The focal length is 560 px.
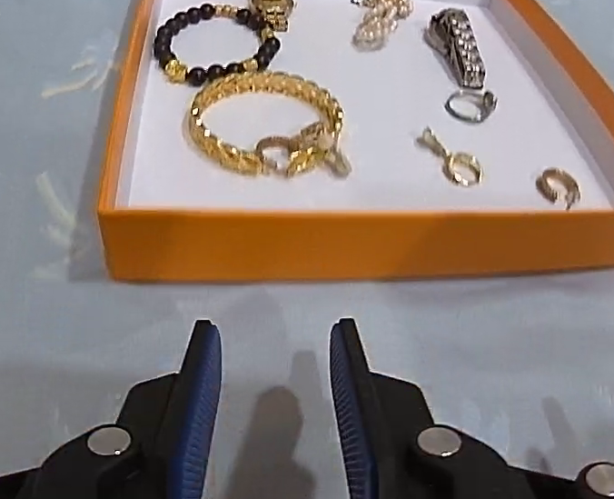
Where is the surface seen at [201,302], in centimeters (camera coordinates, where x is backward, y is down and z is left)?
(-16.2, 1.6, 3.1)

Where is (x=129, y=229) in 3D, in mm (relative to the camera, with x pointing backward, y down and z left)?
(-143, -5, 47)

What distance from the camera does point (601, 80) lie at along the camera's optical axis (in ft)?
0.737

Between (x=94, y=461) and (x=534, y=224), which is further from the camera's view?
(x=534, y=224)

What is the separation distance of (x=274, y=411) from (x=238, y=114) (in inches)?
4.88

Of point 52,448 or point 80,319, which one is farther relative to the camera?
point 80,319

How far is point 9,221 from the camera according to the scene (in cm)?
16.8

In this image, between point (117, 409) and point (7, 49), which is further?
point (7, 49)

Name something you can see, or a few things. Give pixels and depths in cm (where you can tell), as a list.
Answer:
- gold chain bracelet [270, 136]
- black bead bracelet [217, 47]
- silver watch [458, 47]: 25.6 cm
- silver ring [470, 106]
- gold hoop earring [456, 164]
- shallow orange tray [392, 243]: 16.0 cm

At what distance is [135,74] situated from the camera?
203 millimetres

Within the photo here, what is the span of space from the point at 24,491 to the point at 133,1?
261 millimetres

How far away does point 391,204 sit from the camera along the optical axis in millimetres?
199

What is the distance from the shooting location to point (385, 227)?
0.506 feet

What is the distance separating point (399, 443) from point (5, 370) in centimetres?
11.1

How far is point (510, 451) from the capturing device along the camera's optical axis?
145mm

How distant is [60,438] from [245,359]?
0.182 feet

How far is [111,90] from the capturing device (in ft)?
0.710

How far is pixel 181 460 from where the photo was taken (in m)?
0.080
